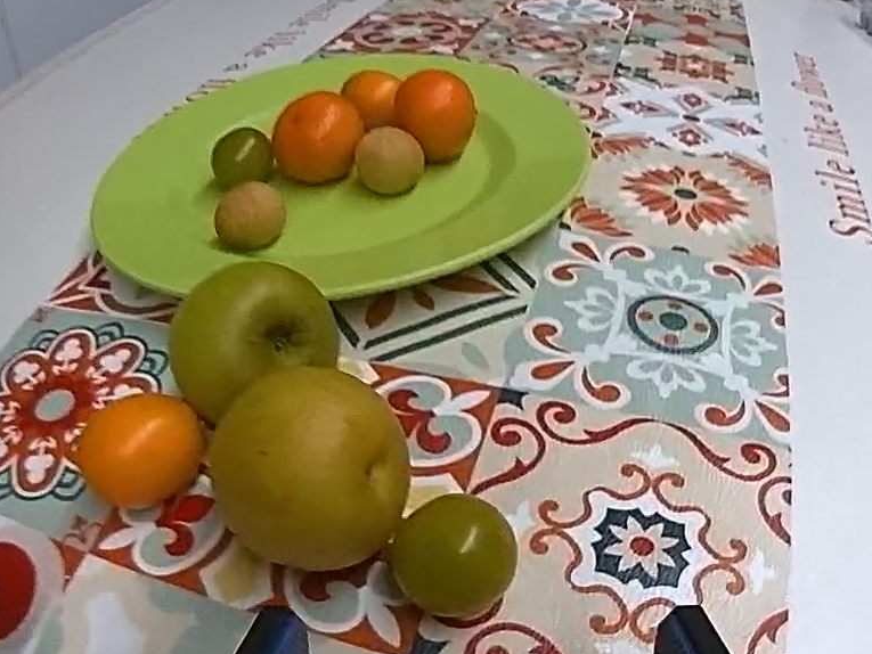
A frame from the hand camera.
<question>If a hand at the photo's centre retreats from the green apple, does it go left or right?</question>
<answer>right</answer>
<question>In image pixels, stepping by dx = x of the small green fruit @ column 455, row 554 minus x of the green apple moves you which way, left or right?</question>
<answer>right</answer>
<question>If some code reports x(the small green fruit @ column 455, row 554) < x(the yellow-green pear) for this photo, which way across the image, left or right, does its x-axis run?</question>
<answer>left</answer>
